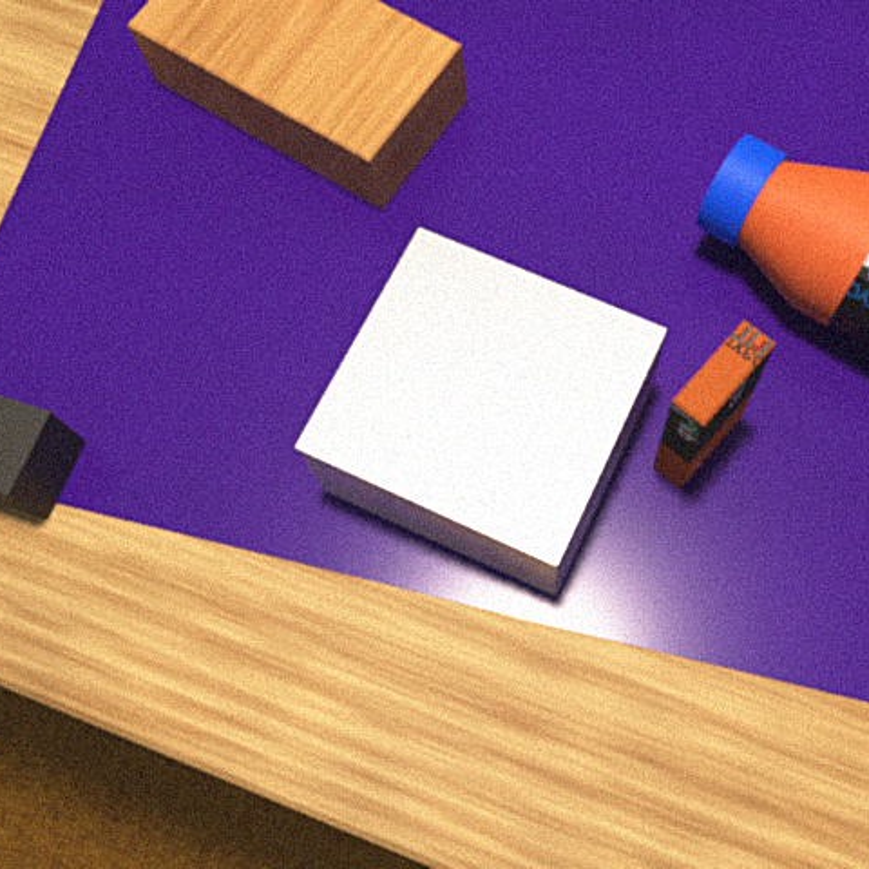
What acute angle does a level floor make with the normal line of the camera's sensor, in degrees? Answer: 70
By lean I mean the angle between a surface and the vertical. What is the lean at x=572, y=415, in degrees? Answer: 90
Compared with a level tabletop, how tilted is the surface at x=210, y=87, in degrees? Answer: 90
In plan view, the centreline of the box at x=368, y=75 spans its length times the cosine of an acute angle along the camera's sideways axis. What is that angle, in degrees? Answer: 34
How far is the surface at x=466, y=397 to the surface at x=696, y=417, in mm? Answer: 60
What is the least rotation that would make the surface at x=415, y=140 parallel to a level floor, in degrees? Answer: 90
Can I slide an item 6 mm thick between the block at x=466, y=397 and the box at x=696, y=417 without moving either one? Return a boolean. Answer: true
